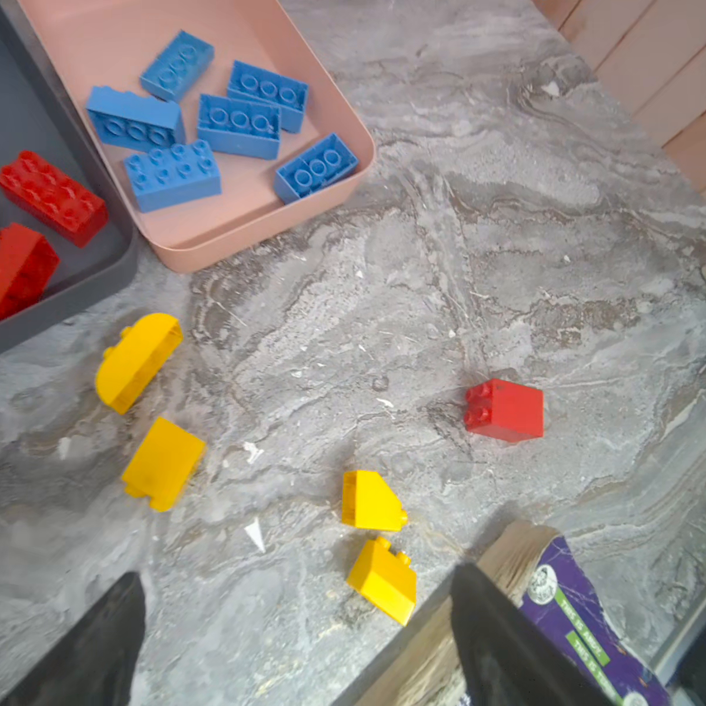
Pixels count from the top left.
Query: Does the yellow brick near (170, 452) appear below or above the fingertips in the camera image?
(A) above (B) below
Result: A
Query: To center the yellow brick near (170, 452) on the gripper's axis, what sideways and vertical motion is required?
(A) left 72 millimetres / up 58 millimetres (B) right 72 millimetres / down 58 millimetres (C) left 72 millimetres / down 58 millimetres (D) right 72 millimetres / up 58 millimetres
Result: C
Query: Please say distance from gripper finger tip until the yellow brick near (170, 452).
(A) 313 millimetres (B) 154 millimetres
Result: B
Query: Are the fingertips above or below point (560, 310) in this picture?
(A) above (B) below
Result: B
